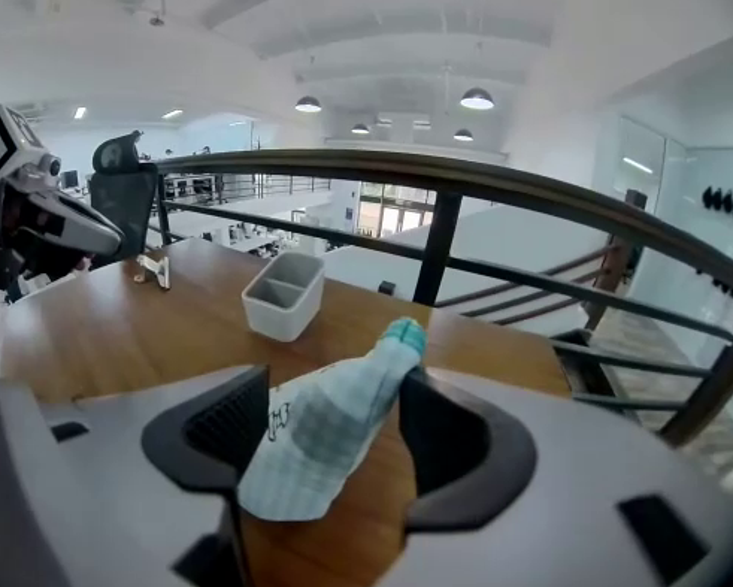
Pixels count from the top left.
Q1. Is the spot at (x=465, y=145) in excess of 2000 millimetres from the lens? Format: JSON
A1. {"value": true}

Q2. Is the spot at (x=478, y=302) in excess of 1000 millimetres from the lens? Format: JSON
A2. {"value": true}

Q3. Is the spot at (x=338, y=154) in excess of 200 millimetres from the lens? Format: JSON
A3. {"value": true}

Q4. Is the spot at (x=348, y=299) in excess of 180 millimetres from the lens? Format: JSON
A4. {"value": true}

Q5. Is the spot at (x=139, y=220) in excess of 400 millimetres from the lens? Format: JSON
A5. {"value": true}

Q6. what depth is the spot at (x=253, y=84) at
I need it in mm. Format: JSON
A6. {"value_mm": 3031}

